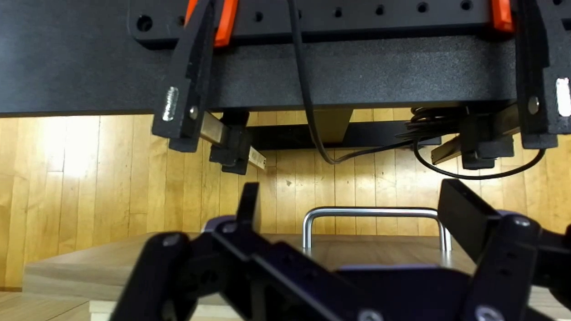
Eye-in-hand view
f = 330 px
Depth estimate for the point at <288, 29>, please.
204 mm
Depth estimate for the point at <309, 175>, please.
980 mm
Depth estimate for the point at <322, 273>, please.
88 mm
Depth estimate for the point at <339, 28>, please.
201 mm
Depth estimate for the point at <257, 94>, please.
216 mm
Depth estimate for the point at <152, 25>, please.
215 mm
